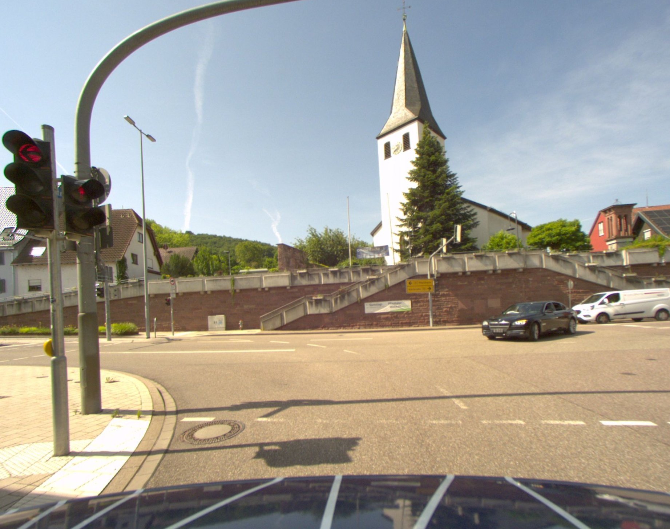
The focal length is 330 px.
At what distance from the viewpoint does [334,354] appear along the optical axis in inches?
455

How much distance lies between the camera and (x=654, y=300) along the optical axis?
19.2 meters

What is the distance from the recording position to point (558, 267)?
953 inches

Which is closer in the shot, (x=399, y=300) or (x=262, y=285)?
(x=399, y=300)

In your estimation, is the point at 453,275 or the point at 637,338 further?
the point at 453,275

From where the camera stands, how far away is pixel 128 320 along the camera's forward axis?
95.2 ft

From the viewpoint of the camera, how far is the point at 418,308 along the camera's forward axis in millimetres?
24603

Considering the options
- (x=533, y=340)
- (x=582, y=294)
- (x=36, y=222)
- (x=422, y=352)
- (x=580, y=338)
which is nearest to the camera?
(x=36, y=222)

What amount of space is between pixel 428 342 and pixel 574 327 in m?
5.96

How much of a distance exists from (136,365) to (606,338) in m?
17.4

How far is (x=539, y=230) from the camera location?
31112mm

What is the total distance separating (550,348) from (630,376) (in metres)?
4.30

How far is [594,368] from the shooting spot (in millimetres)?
7469

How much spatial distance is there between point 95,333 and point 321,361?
79.6ft

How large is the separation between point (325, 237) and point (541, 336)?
3595cm

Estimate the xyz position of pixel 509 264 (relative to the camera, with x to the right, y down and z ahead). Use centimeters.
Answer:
(1266, 8, 2412)

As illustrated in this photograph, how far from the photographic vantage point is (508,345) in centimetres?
1191

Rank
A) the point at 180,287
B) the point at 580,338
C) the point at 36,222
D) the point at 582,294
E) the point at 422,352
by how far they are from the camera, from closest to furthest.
the point at 36,222 → the point at 422,352 → the point at 580,338 → the point at 582,294 → the point at 180,287

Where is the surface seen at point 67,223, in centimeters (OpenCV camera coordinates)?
(-255, -37, 326)

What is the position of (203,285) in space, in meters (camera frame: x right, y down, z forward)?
(-11.29, 1.90, 28.56)

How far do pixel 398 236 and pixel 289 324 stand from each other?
14.9 metres

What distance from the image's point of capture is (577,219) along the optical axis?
29747mm
